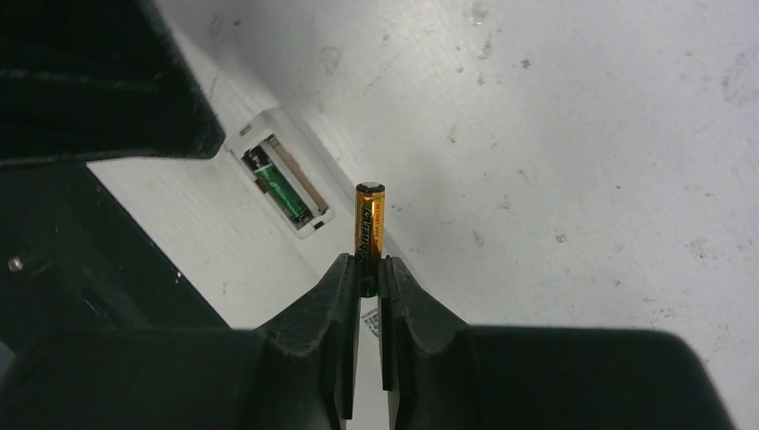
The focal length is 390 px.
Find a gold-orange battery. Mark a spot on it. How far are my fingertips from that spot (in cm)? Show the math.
Where the fingertips would meet: at (368, 262), depth ≈ 14.9 cm
Gold-orange battery: at (370, 190), depth ≈ 13.4 cm
Ahead = object depth − fingertip depth = 13.4 − 14.9 = -1.5 cm
Right of the fingertips ≈ 0.1 cm
Down from the fingertips ≈ -2.6 cm
Distance = √(ahead² + right² + down²) = √((-1.5)² + 0.1² + (-2.6)²) = 3.0 cm
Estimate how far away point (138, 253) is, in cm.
22.9
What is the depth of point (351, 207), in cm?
20.3
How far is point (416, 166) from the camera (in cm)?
20.6
